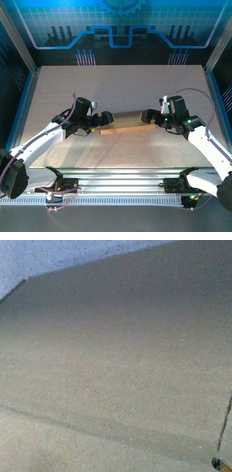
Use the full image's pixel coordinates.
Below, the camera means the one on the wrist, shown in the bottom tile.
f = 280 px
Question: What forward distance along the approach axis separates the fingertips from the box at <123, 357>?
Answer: 55 millimetres

